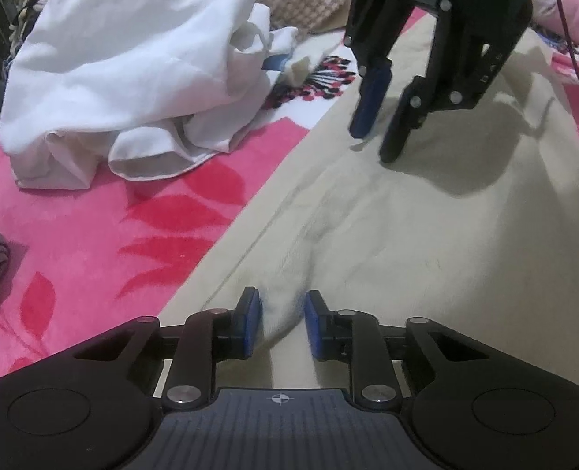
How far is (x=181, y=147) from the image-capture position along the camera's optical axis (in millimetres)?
235

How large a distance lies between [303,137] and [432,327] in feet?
0.56

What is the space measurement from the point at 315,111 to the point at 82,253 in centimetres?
21.9

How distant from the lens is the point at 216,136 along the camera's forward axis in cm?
24.3

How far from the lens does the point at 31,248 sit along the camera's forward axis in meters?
0.22

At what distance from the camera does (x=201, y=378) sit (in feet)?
0.22

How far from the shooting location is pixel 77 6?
198 mm

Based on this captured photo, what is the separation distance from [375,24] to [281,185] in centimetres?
12.1

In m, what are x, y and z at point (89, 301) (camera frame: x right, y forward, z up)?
(-0.130, 0.183, -0.045)

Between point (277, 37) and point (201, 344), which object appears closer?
point (201, 344)

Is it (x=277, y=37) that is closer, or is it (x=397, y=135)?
(x=397, y=135)

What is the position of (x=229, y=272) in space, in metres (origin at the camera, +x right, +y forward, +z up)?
(-0.031, 0.167, -0.019)

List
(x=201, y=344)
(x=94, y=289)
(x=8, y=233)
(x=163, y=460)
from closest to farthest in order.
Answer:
(x=163, y=460) → (x=201, y=344) → (x=94, y=289) → (x=8, y=233)

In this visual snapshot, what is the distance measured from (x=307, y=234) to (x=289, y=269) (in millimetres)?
23

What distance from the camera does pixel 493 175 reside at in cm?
17.9

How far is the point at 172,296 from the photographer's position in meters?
0.18

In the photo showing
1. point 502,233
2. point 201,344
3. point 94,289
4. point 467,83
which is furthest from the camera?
point 94,289

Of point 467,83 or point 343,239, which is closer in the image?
point 467,83

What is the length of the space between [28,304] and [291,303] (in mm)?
200

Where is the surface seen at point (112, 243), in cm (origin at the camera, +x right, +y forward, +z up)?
(-12.6, 21.0, -0.7)

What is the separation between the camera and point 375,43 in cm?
17.2

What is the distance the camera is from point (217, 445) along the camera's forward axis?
48 millimetres

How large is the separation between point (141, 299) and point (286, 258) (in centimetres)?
9.2
